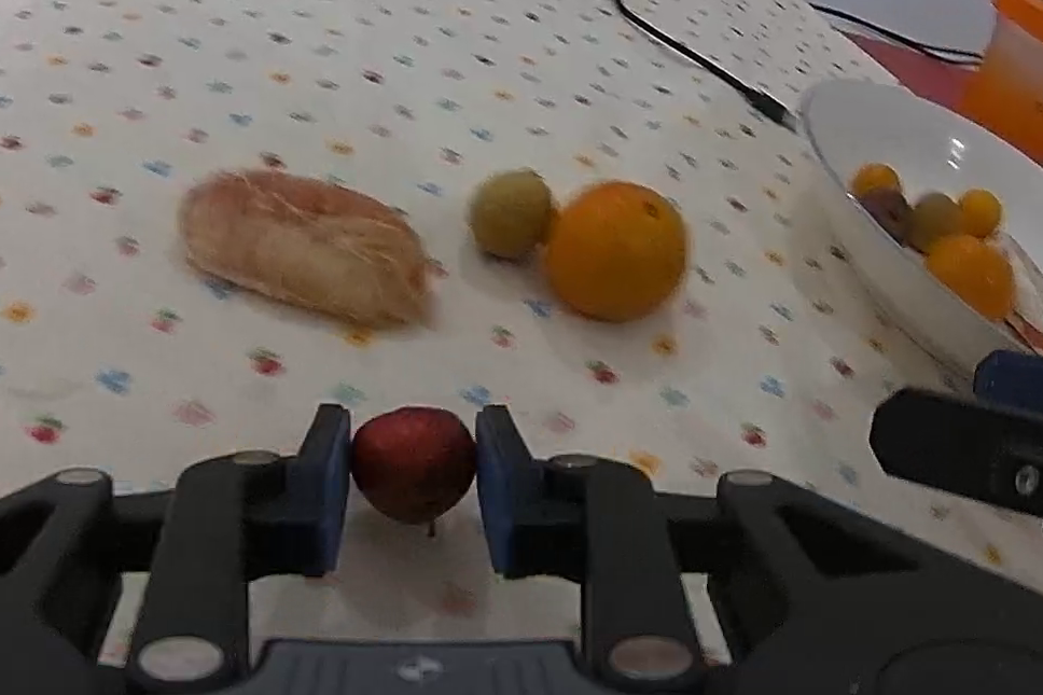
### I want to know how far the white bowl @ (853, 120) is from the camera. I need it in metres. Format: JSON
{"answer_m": 0.325}

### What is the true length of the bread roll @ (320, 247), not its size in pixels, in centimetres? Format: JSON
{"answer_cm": 7.1}

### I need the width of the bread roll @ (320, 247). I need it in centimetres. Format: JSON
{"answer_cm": 3.4}

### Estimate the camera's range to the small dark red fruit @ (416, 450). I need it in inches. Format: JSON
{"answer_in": 5.3}

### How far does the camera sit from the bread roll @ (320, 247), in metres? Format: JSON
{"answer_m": 0.210}

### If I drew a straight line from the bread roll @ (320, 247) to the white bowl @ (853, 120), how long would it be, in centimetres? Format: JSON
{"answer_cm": 25.8}

